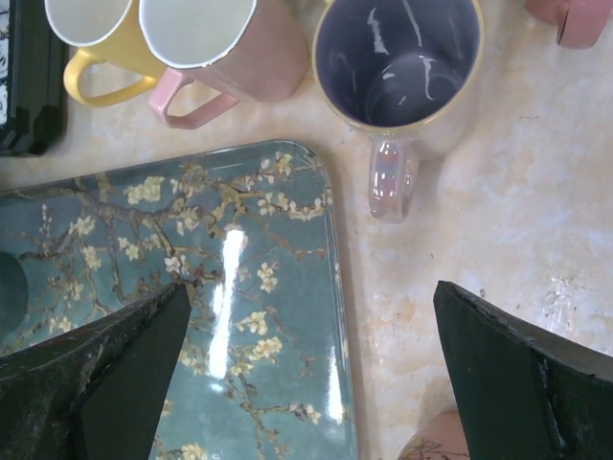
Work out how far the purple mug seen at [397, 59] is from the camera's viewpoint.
Roughly 302 mm
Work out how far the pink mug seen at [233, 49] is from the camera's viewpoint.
Roughly 240 mm
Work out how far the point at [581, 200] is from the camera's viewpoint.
Roughly 274 mm
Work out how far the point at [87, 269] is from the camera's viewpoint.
Roughly 414 mm
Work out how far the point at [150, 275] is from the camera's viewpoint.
Roughly 388 mm
